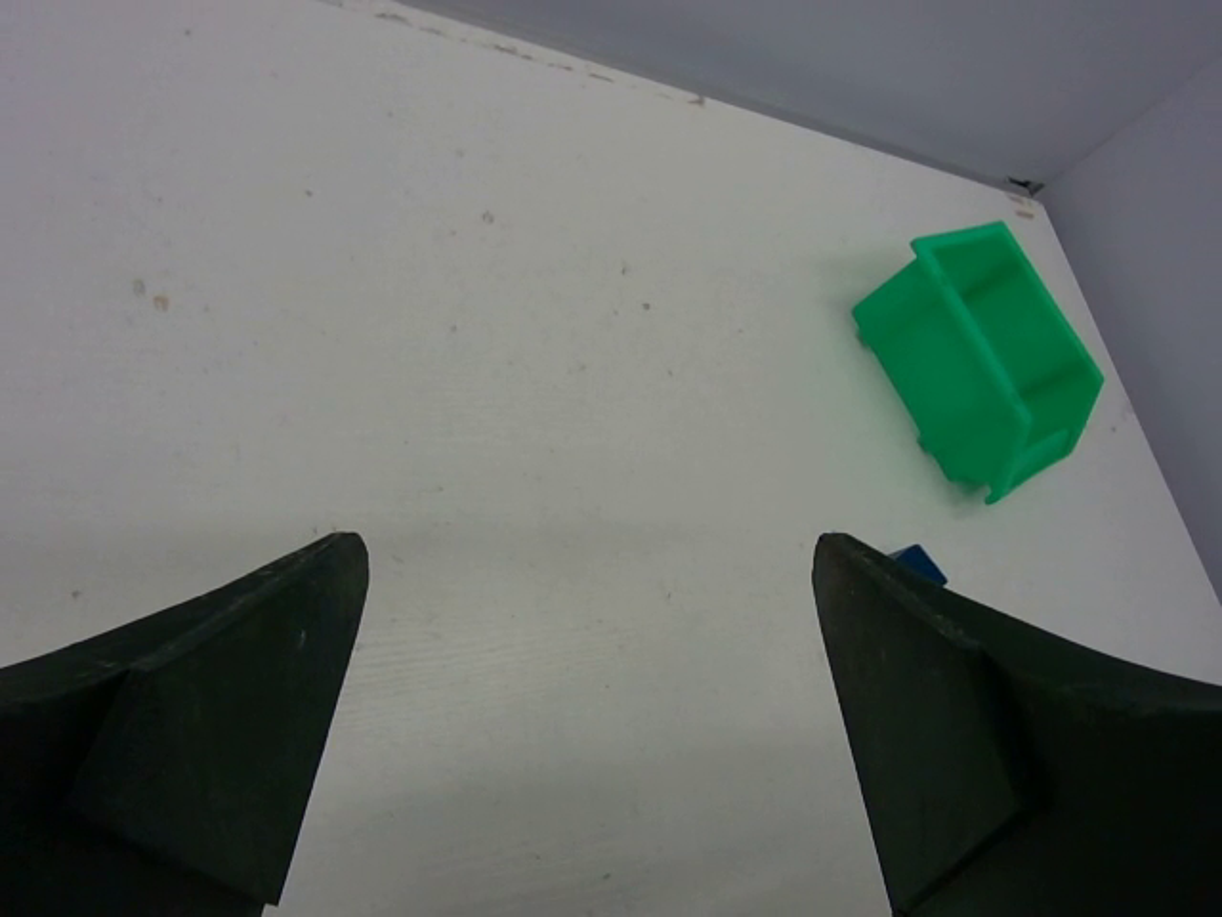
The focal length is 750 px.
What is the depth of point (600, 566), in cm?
38.5
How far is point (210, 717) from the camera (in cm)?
9.3
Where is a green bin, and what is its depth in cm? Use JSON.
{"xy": [978, 352], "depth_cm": 49.1}
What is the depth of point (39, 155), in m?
0.33
